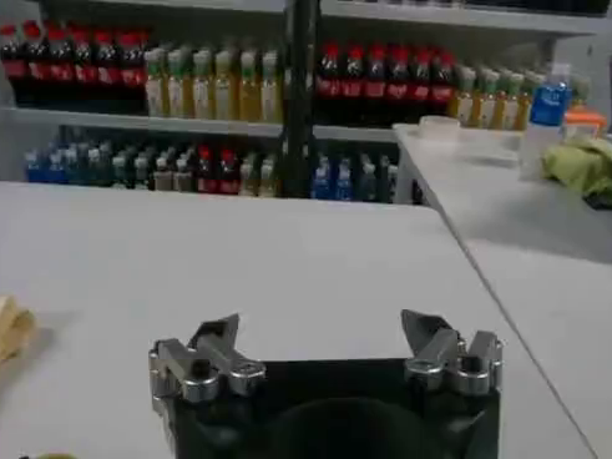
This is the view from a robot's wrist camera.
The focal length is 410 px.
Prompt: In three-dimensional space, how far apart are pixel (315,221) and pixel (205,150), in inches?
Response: 37.3

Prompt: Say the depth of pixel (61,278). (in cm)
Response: 42.4

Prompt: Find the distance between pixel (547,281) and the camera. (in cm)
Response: 47.2

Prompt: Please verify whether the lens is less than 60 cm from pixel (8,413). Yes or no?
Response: yes

